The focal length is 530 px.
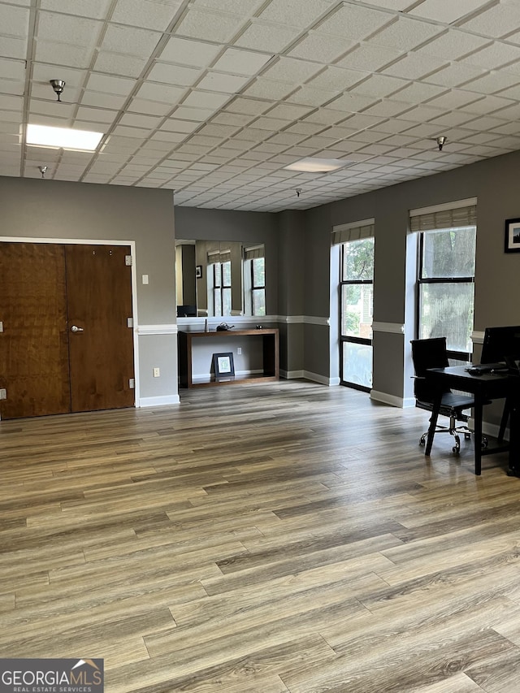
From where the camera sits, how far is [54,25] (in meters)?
2.53

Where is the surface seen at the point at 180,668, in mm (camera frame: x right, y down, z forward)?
(-295, 1197, 1987)

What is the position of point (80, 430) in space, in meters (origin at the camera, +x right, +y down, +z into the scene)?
(-1.83, 0.85, 5.43)

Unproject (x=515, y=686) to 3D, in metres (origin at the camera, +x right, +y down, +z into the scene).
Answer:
(0.90, 1.20, 1.88)

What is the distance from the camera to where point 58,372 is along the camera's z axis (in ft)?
19.9

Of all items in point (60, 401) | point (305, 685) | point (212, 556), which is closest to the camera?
point (305, 685)

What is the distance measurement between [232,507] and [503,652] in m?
1.78

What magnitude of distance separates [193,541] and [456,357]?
12.6ft

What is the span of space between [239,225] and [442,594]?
6.64 meters

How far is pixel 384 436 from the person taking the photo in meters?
5.05

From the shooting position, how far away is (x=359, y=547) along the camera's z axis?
2.88 metres

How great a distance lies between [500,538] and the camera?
296cm

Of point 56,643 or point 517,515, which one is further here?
point 517,515

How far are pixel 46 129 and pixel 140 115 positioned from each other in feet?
2.68

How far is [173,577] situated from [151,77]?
276 cm

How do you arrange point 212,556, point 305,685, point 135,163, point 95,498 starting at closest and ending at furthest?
point 305,685 → point 212,556 → point 95,498 → point 135,163

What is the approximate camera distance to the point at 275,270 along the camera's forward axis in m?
8.60

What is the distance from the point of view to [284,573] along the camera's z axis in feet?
8.63

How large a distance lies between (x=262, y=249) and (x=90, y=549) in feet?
20.7

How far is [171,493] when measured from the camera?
368cm

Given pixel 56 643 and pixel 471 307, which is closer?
pixel 56 643

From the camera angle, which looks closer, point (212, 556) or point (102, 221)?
point (212, 556)

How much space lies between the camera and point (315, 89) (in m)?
3.33
